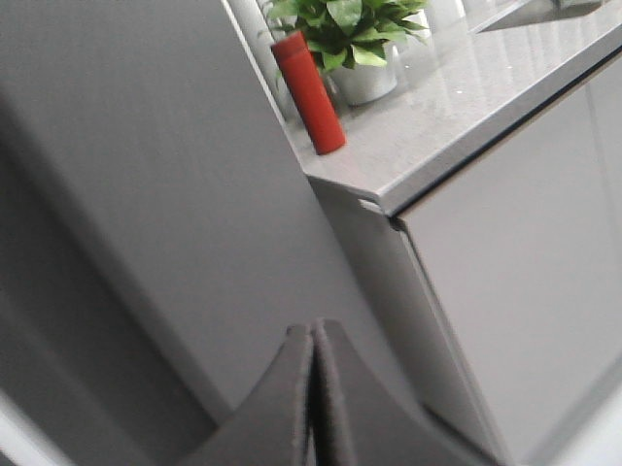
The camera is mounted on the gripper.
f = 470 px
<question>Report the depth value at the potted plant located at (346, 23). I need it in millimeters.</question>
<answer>1109 millimeters</answer>
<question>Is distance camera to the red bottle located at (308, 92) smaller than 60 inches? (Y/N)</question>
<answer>Y</answer>
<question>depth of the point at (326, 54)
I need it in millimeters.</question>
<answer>1136 millimeters</answer>
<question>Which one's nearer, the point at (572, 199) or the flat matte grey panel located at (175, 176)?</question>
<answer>the flat matte grey panel located at (175, 176)</answer>
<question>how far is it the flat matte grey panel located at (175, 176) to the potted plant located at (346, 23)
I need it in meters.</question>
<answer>0.738 meters</answer>
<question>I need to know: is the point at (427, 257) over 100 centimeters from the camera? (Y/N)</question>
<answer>N</answer>
